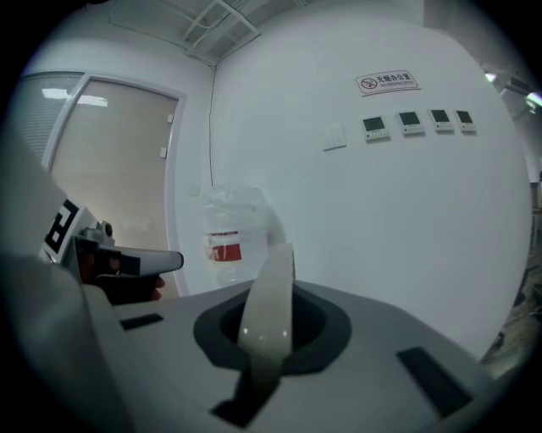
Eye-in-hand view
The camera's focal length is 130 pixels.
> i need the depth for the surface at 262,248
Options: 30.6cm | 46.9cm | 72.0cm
46.9cm
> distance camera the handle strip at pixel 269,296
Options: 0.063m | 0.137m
0.063m
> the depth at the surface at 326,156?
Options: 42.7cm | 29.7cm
42.7cm
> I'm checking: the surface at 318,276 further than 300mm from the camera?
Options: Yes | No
Yes
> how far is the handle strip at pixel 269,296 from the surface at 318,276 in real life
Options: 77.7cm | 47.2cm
47.2cm
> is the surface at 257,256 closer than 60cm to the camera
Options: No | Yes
Yes
